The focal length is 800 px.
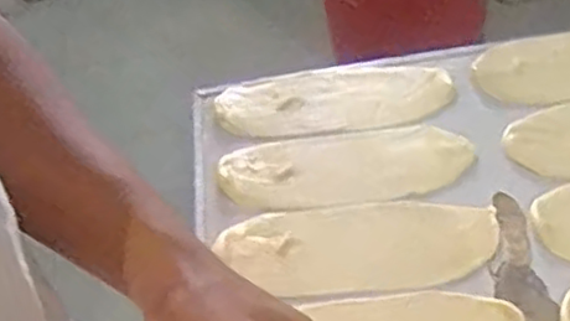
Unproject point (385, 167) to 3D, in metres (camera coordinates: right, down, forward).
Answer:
(0.088, 0.006, 0.697)

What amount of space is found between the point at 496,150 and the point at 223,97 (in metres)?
0.26

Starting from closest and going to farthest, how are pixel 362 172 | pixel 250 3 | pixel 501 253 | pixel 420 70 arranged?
1. pixel 501 253
2. pixel 362 172
3. pixel 420 70
4. pixel 250 3

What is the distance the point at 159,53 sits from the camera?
245.2 centimetres

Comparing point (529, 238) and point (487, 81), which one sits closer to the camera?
point (529, 238)

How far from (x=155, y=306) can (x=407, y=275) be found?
0.25 m

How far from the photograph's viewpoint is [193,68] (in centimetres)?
244.3

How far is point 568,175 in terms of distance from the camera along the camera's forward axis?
0.66 meters

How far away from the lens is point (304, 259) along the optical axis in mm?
621

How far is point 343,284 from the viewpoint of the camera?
1.995ft

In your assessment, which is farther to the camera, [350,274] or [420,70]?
[420,70]

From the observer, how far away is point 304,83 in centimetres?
80.2

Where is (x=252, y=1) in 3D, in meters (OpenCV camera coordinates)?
(-0.094, -0.459, 2.343)

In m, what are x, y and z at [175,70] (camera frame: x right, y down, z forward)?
(-0.328, -0.271, 2.441)

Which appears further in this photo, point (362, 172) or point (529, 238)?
point (362, 172)

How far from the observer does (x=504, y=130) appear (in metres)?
0.70

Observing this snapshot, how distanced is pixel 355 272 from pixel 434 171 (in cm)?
12.6

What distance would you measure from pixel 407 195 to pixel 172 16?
6.107 feet

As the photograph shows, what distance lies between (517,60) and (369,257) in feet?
0.86

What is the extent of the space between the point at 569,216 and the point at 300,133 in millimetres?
252

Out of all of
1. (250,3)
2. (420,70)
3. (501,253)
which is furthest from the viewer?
(250,3)

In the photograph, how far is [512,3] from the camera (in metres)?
2.21

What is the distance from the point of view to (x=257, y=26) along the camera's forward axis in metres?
2.36
